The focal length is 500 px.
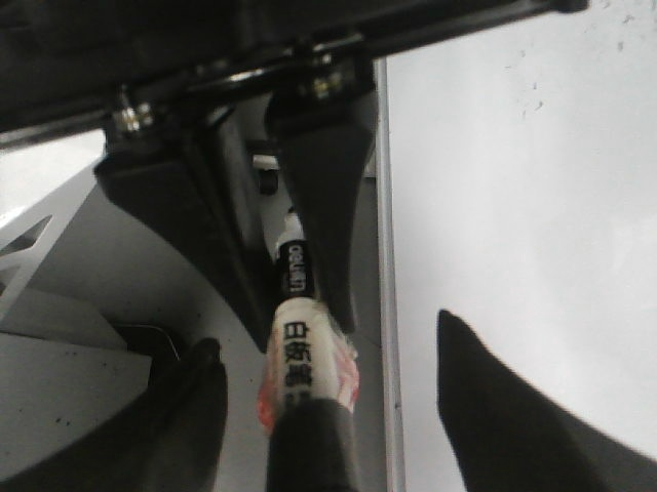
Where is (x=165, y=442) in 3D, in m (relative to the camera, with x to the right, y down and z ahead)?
(-0.027, 0.035, 0.086)

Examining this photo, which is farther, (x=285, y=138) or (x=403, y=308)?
(x=403, y=308)

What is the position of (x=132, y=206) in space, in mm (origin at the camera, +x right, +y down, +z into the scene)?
(-41, -6, 109)

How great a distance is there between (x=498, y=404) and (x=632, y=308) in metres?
0.26

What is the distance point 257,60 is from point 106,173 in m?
0.04

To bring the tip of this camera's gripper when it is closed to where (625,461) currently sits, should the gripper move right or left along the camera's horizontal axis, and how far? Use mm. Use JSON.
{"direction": "right", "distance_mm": 35}

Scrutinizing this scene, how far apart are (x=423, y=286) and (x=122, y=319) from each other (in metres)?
0.84

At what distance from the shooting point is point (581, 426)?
74 millimetres

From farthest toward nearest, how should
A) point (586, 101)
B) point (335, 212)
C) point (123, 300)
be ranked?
point (123, 300) → point (586, 101) → point (335, 212)

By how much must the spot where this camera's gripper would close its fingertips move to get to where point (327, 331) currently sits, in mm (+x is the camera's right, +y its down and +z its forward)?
(-2, -7, 12)

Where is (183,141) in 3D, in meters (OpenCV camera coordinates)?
(-0.029, -0.019, 0.105)

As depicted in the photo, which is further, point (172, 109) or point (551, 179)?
point (551, 179)

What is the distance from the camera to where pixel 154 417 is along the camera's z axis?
0.268 feet

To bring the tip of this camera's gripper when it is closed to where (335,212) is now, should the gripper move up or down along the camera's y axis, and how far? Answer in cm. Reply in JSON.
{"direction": "up", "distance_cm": 3.7}

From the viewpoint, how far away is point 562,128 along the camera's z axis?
1.197 feet

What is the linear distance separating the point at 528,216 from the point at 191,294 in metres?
0.89

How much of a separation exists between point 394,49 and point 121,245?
1.16m

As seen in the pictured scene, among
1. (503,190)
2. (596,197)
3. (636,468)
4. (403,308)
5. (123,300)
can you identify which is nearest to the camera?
(636,468)

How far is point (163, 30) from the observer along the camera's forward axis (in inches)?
3.23

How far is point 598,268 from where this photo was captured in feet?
1.05

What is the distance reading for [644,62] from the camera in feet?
1.08

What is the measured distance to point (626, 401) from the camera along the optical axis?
11.31 inches

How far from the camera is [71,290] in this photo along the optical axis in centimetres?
109.3

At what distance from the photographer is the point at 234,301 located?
0.13 m

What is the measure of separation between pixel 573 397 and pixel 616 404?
25 mm

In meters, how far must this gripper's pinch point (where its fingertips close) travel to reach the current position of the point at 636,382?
0.25
